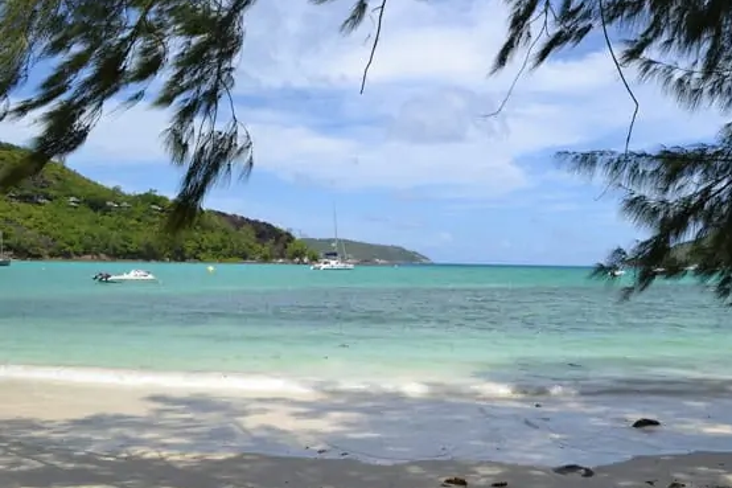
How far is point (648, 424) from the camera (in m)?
7.457
